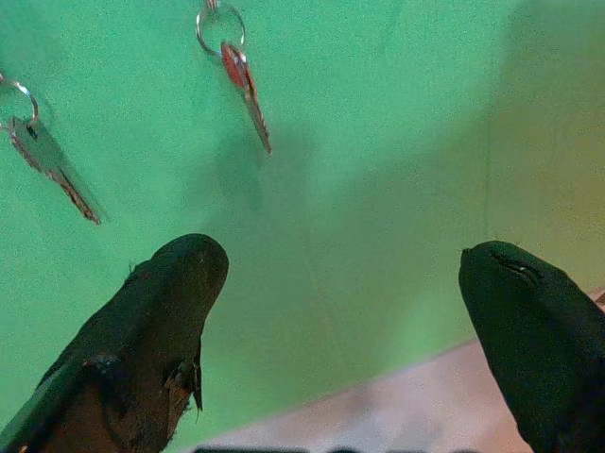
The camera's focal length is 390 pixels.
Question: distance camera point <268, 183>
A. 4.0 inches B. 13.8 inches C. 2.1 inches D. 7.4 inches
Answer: D. 7.4 inches

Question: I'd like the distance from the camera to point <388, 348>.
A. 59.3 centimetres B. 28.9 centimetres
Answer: B. 28.9 centimetres

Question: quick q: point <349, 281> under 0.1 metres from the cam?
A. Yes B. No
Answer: B. No

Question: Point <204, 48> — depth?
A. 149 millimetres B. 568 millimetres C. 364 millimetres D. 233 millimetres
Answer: A. 149 millimetres

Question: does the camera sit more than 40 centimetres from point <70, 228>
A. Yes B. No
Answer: B. No

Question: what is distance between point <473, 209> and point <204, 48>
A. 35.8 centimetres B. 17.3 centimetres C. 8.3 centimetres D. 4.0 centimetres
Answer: B. 17.3 centimetres

